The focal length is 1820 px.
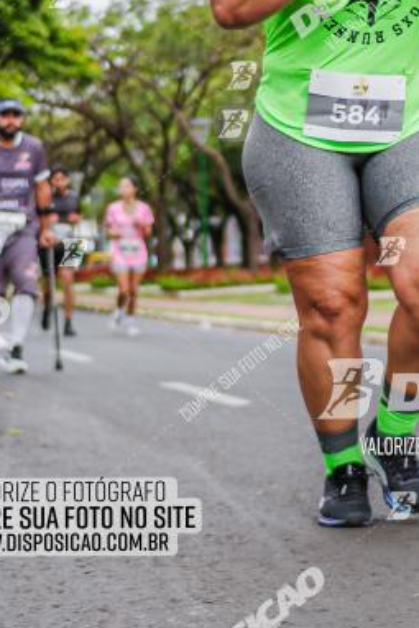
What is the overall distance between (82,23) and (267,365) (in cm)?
2794

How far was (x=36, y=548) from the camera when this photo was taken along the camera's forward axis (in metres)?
5.28

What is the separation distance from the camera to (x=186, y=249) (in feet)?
194

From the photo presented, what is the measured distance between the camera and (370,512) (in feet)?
17.1

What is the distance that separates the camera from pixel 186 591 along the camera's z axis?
14.8 feet

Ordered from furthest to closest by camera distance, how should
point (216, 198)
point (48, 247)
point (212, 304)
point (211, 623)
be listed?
point (216, 198), point (212, 304), point (48, 247), point (211, 623)

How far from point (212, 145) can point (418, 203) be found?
117 ft

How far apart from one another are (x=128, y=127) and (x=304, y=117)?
32.9m

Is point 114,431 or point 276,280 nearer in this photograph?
point 114,431

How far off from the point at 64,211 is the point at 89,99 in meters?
26.5

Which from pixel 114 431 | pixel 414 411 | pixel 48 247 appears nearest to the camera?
pixel 414 411

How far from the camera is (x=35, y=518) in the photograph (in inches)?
220

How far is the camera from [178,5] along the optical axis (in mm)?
37354

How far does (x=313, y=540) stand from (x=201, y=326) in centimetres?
1673

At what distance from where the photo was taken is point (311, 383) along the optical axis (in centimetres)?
498

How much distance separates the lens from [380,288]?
29.3 meters

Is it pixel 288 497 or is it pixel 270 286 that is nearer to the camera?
pixel 288 497

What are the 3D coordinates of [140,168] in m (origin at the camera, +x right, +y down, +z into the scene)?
(-1.62, -3.40, 42.66)

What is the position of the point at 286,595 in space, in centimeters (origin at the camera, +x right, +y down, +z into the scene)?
(18, 66, 437)

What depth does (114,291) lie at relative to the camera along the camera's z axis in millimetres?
34894

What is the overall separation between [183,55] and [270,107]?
32.7 metres

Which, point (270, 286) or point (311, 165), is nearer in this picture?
point (311, 165)

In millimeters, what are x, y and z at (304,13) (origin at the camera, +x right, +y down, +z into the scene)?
(241, -764, 4605)
